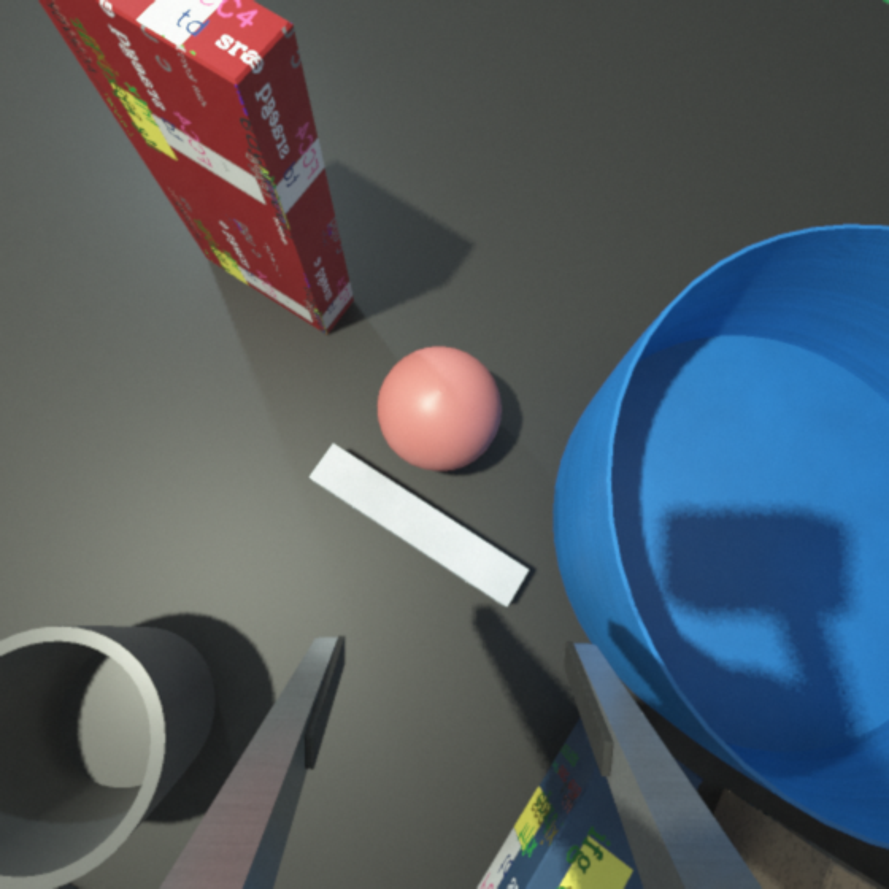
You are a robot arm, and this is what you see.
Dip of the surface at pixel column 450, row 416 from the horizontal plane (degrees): 24
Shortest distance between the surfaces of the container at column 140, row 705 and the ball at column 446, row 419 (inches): 4.7
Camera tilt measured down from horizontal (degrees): 76
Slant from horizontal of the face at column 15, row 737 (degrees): 85
